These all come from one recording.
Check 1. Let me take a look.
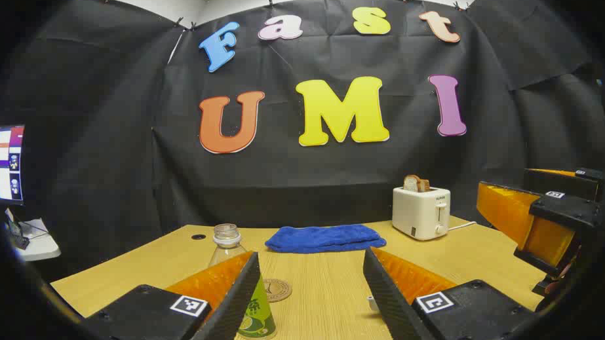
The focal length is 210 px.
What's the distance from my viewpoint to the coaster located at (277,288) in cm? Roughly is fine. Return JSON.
{"answer_cm": 33}
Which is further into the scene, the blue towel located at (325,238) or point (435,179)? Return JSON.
{"answer": "point (435,179)"}
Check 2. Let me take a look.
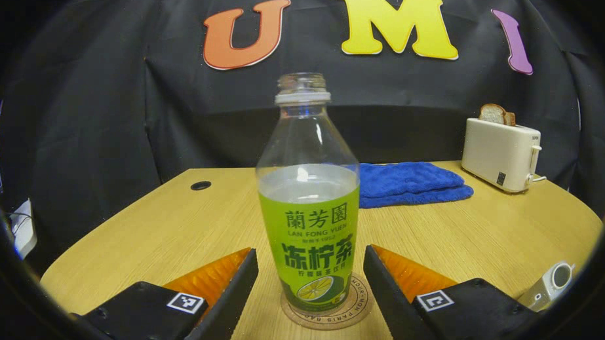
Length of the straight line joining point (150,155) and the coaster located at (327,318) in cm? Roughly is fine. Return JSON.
{"answer_cm": 75}
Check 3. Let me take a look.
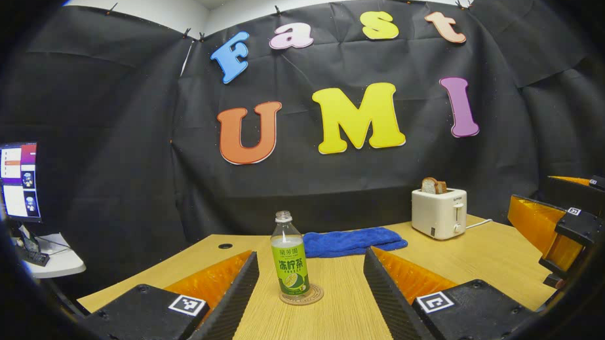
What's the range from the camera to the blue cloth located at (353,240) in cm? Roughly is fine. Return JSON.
{"answer_cm": 57}
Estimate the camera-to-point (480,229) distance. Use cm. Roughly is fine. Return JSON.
{"answer_cm": 45}
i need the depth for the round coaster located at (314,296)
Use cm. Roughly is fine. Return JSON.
{"answer_cm": 33}
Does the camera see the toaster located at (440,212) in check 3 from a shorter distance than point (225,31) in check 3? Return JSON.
{"answer": true}
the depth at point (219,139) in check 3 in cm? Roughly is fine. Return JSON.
{"answer_cm": 86}
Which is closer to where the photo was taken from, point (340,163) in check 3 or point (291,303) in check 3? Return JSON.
{"answer": "point (291,303) in check 3"}
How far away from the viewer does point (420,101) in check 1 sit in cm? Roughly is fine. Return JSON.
{"answer_cm": 69}
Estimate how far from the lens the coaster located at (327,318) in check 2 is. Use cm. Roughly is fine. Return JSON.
{"answer_cm": 13}
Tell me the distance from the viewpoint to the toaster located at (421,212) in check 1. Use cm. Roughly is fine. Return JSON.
{"answer_cm": 47}
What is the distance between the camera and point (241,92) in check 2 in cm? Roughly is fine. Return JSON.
{"answer_cm": 52}
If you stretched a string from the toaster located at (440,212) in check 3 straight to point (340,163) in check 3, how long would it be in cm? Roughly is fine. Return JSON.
{"answer_cm": 39}
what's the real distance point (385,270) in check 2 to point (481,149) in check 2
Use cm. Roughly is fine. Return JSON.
{"answer_cm": 45}
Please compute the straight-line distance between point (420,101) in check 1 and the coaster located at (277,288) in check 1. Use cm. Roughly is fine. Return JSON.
{"answer_cm": 83}
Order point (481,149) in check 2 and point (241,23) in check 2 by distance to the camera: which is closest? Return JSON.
{"answer": "point (481,149) in check 2"}
